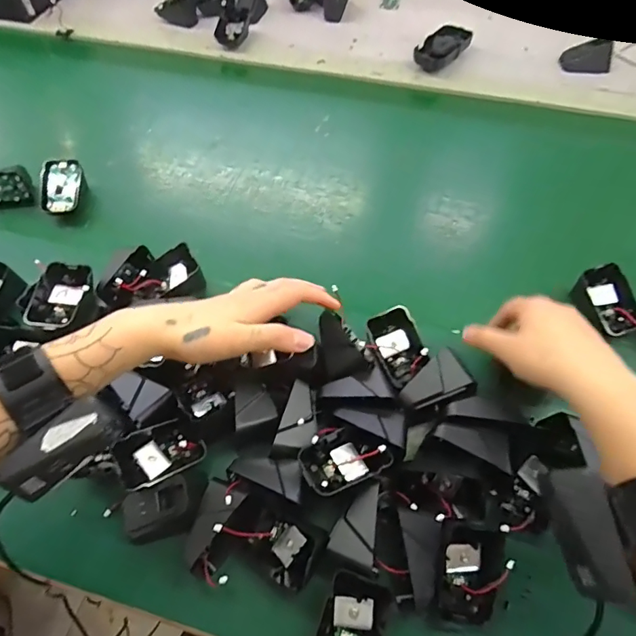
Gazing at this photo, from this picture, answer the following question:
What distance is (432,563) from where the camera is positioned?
335 millimetres

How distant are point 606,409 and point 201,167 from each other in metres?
0.523

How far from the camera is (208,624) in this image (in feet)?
1.162

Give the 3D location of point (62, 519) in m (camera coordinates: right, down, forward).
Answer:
(-0.218, 0.172, 0.393)

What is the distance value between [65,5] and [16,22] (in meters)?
0.093

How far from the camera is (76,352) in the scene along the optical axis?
30.6 centimetres

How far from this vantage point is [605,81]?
26.19 inches

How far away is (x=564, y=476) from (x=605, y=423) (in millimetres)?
49

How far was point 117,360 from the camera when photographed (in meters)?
0.316

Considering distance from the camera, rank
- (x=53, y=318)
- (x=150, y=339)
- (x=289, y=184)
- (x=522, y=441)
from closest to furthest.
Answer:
(x=150, y=339) → (x=522, y=441) → (x=53, y=318) → (x=289, y=184)

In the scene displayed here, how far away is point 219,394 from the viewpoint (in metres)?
0.422

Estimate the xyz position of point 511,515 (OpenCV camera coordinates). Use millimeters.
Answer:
(152, 155, 361)

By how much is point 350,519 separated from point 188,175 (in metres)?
0.453

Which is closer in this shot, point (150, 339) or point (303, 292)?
point (150, 339)

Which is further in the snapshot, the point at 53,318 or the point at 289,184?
the point at 289,184

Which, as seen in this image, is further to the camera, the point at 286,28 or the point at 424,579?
the point at 286,28

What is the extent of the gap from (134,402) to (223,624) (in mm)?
187

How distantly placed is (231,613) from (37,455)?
19.5cm

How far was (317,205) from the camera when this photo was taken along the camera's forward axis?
1.845 ft

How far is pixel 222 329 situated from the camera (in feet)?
1.098

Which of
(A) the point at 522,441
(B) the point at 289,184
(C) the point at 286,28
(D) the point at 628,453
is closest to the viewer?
(D) the point at 628,453

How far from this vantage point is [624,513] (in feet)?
0.873

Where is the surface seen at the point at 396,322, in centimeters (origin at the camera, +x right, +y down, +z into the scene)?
(7.4, 0.4, 42.8)
